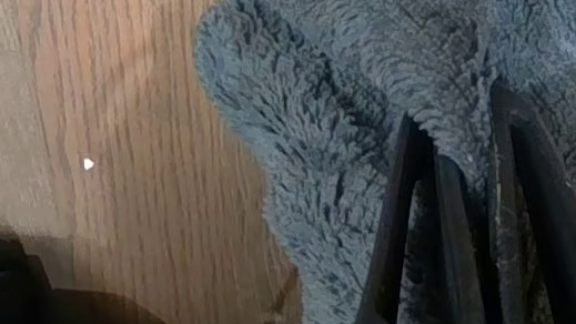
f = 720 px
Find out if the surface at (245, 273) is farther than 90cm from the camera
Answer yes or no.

No.

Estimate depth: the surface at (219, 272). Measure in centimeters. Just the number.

57.1

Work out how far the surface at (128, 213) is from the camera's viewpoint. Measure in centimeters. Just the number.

56.3

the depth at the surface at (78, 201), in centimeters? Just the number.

56.6

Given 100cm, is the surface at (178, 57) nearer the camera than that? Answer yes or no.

Yes.

